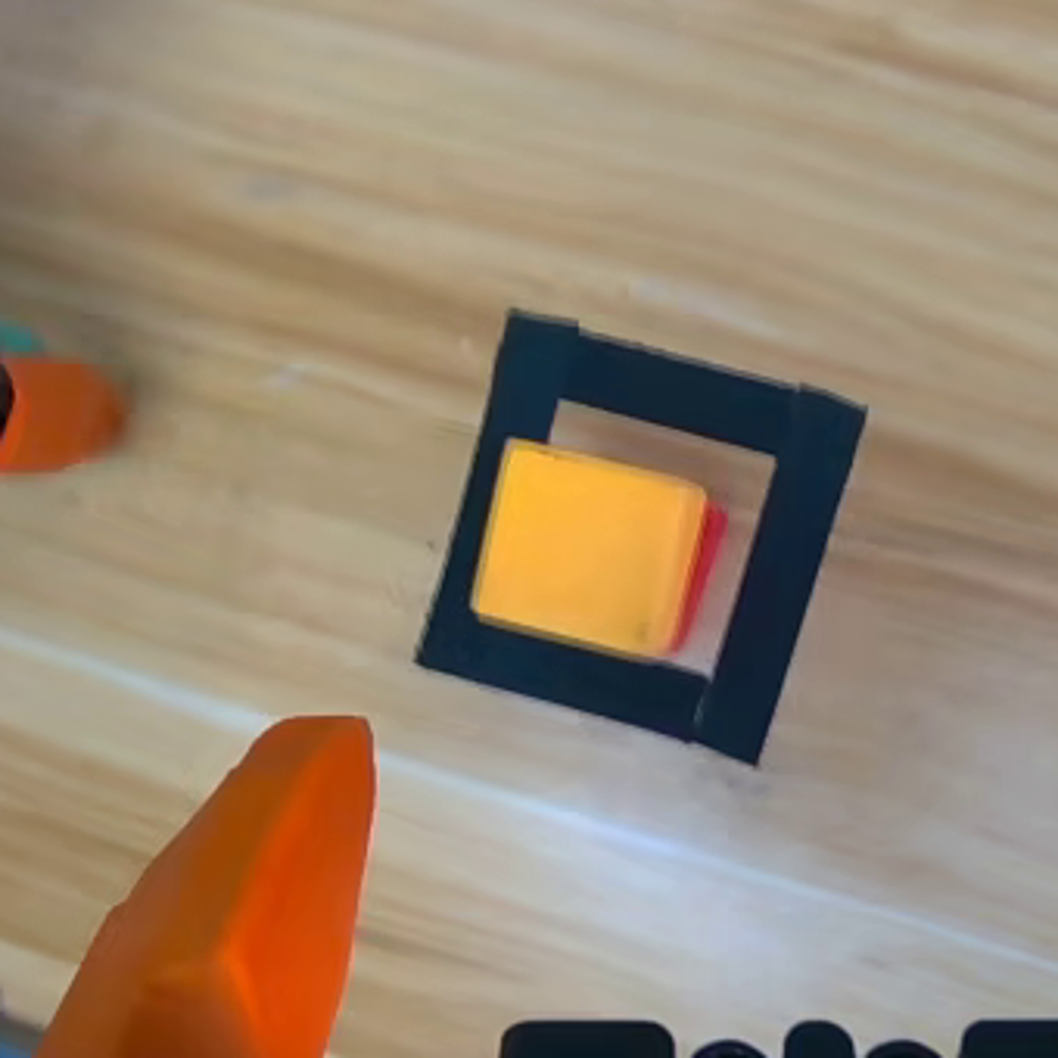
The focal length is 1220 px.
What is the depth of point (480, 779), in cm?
34.8
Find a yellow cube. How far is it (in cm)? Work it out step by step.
Pixel: (592, 539)
Edge pixels: (487, 527), (693, 574)
Size in pixels = √((693 − 487)² + (574 − 527)²) = 211 px
Physical size ≈ 4.5 cm
Distance from the camera = focal length × physical size / size in pixels = 1220 × 4.5 / 211 = 26.0 cm
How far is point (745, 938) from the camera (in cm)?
34.3
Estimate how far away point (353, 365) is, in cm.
34.4
